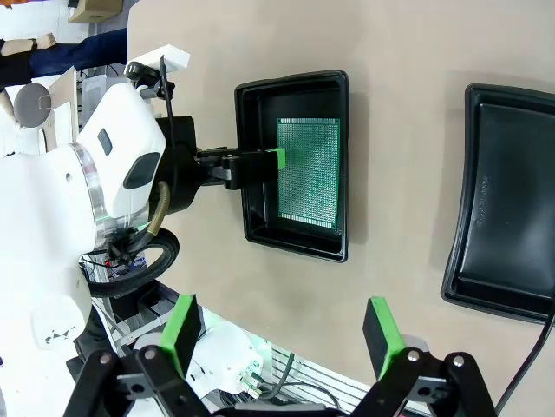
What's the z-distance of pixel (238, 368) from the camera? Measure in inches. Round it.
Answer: 26 inches or so.
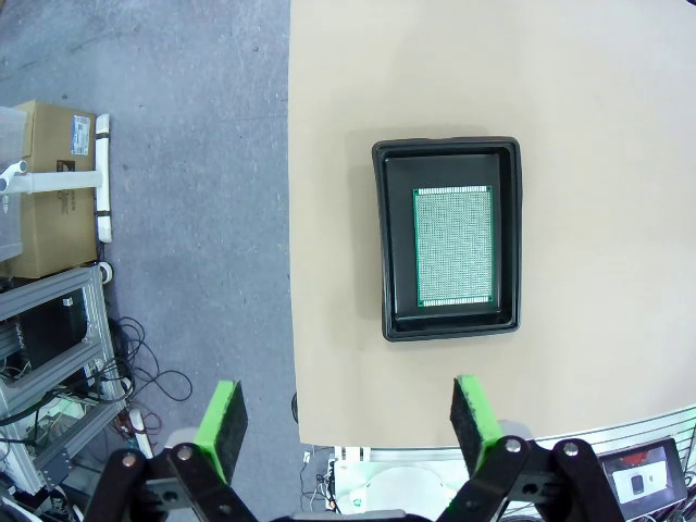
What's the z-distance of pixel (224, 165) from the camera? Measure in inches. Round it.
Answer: 49 inches or so.
